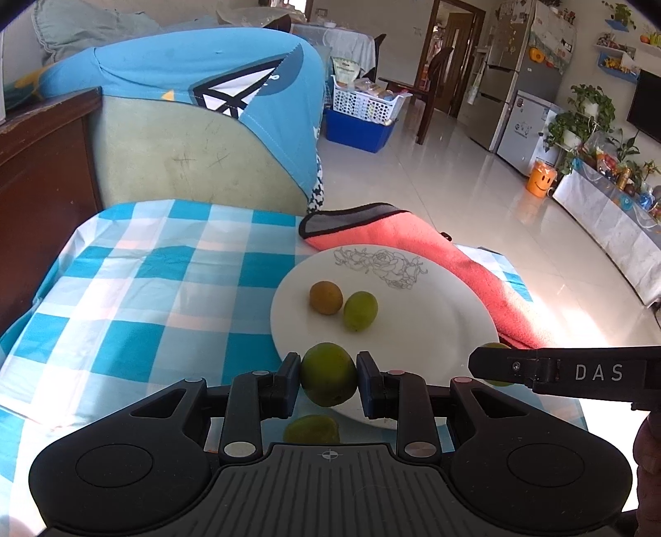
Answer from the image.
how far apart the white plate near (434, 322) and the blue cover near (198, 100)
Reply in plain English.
My estimate is 35.4 centimeters.

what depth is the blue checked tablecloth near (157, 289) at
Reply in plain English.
Somewhere near 26.2 centimeters.

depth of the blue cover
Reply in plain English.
That's 28.8 centimeters.

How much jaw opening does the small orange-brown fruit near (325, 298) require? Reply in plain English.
2.9 centimeters

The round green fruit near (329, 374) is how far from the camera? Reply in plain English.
That's 13.6 centimeters.

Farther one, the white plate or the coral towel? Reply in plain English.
My answer is the coral towel.

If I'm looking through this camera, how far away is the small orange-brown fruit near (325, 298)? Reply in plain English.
Its depth is about 25.5 centimeters.

